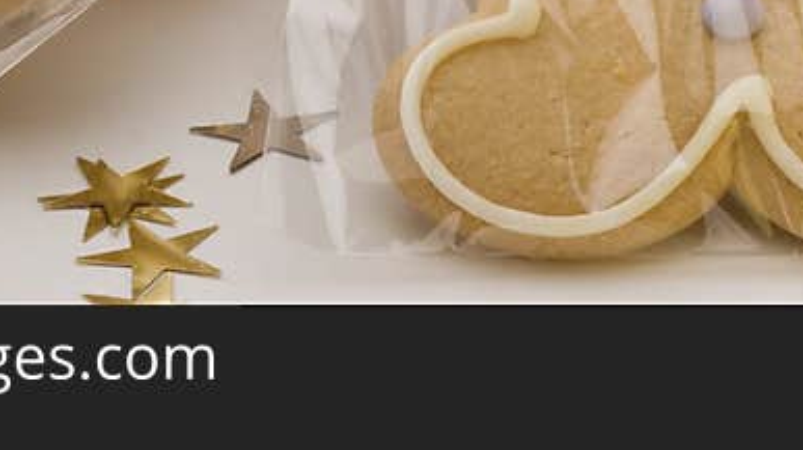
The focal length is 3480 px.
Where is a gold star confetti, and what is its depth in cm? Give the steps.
Position in the image: (119, 195)
Edge pixels: (42, 204), (181, 179)
Span in the image = sqrt((181 - 42)**2 + (204 - 179)**2) = 141 px
Real span ~ 2.1 cm
Distance from the camera = focal length * real span / span in the image = 3480 * 2.1 / 141 = 51.8 cm
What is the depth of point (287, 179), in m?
0.52
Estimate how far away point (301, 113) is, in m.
0.53
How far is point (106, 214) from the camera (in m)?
0.52
